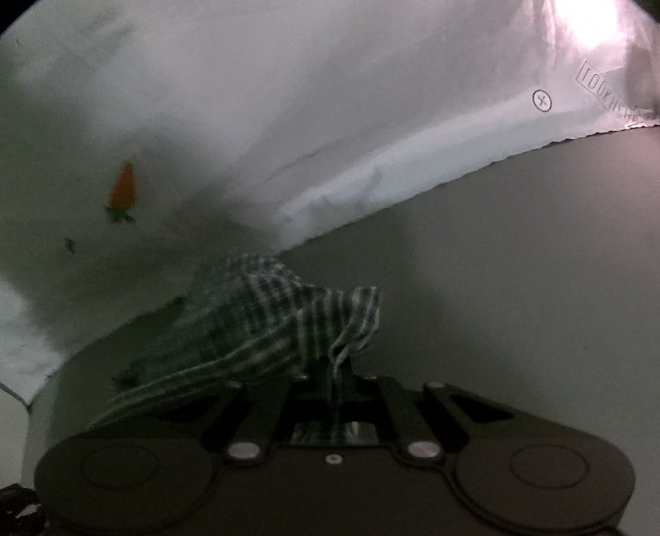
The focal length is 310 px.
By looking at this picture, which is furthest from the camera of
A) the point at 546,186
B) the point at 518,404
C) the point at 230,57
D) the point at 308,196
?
the point at 308,196

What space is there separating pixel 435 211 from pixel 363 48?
0.156 m

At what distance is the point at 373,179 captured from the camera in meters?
0.288

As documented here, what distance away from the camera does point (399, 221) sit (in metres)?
0.272

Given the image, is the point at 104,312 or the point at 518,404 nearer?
the point at 518,404

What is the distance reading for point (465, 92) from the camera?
22.9 cm

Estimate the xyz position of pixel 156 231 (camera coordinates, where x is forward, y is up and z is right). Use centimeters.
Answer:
(27.9, 5.7, -18.8)

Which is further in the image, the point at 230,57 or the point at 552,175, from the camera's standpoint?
the point at 552,175

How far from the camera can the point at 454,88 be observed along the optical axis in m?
0.225

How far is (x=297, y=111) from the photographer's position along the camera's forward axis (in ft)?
0.742

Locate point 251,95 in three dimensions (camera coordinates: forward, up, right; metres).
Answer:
(0.208, 0.155, -0.069)

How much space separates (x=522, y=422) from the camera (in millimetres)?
62

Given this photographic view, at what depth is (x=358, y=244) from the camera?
0.277 meters

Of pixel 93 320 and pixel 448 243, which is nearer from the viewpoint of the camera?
pixel 448 243

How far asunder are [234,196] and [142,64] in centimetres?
15.7

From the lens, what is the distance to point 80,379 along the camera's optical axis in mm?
361

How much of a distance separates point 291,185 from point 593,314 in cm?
27.1

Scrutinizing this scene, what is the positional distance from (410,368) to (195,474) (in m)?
0.155

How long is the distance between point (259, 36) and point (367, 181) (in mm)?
171

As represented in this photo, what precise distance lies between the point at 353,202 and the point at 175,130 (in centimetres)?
18.3

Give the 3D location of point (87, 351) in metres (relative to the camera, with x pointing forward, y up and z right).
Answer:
(0.390, -0.112, -0.426)

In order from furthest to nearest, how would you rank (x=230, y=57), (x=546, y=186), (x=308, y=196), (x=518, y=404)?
(x=308, y=196) → (x=546, y=186) → (x=230, y=57) → (x=518, y=404)

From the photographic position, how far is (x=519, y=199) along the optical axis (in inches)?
8.86
